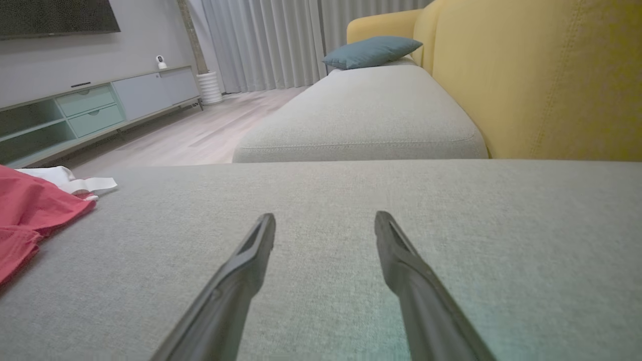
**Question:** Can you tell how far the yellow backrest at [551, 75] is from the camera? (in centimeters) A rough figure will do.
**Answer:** The camera is 33 cm from the yellow backrest at [551, 75].

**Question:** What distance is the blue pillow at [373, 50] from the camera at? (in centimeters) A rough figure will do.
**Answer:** Roughly 140 cm from the viewpoint.

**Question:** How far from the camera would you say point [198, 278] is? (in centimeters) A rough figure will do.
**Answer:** Maybe 17 cm.

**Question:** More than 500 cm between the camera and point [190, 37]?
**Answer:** No

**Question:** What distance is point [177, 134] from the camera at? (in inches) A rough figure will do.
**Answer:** Around 83 in.

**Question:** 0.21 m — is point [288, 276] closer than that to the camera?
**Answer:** Yes

